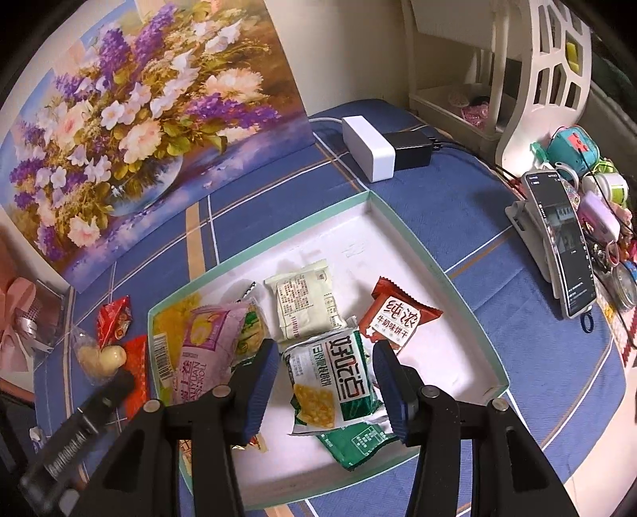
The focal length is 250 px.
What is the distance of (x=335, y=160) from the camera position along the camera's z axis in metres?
0.319

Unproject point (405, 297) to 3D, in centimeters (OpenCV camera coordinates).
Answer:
(6.6, 1.4, 18.6)

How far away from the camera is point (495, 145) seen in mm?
288

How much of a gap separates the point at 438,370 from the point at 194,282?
25.1cm

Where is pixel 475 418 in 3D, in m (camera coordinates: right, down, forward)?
(0.053, 0.048, 0.062)

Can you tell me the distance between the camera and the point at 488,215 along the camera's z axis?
23.4 cm

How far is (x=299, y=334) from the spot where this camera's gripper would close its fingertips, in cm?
6.9

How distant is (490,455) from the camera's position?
0.144 ft

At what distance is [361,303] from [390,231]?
0.267ft

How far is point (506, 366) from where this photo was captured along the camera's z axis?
16.3cm

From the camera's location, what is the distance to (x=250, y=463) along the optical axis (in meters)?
0.169

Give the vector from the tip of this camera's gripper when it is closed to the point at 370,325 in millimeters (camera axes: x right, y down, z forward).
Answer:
(35, -2, 53)

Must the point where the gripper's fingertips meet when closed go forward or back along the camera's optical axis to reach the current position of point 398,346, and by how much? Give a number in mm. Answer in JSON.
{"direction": "forward", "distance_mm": 42}

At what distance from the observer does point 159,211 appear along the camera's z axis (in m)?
0.325

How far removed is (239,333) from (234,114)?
0.976 feet

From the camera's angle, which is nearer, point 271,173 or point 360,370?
point 360,370

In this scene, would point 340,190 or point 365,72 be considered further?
point 365,72

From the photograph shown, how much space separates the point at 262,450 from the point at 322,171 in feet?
1.100

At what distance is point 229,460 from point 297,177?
329mm

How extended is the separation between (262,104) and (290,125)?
0.056 meters

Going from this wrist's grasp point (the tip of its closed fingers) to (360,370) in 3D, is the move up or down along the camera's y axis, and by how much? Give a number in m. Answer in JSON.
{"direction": "down", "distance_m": 0.019}

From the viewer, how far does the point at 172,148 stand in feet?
0.879

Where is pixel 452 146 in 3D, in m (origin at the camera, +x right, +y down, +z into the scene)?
(0.186, -0.193, 0.277)

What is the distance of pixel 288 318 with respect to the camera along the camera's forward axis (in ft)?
0.672

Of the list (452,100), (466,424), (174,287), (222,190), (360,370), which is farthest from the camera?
(452,100)

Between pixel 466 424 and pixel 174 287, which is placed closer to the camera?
pixel 466 424

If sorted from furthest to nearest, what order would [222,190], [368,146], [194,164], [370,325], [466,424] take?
1. [222,190]
2. [194,164]
3. [368,146]
4. [370,325]
5. [466,424]
